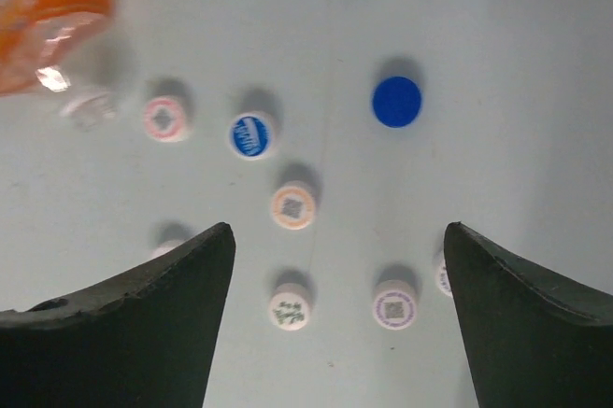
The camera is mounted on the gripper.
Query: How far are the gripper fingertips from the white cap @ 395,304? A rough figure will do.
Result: 124 millimetres.
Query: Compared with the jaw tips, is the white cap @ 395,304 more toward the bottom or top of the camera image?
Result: The white cap @ 395,304 is nearer the bottom of the camera image than the jaw tips.
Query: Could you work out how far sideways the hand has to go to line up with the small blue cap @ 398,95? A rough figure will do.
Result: From here, 35 millimetres to the right.
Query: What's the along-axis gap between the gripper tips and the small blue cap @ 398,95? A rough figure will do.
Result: The small blue cap @ 398,95: 107 millimetres.
